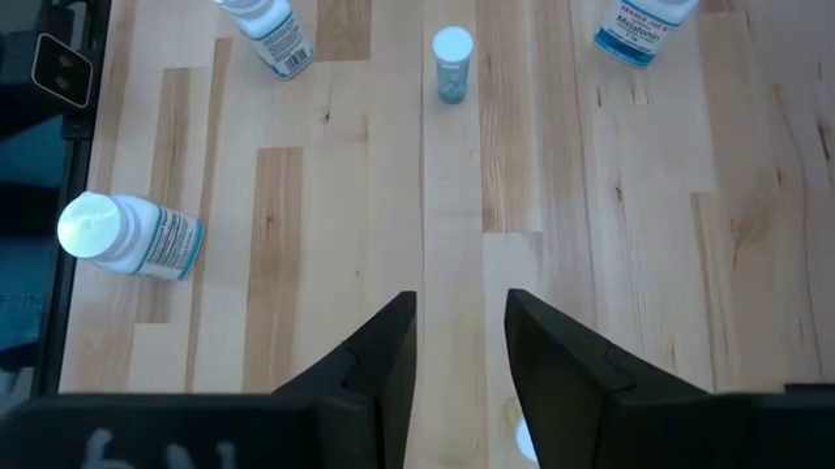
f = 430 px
Would the white cap at 91,220 be cut away before the middle if you cropped the photo bit by bit from its right side? no
Is a leftward sweep from the image centre the one that risks meeting the white cap at 91,220? yes
Should the camera pan left to bring the bottle at 137,239 to the centre of the shot? yes
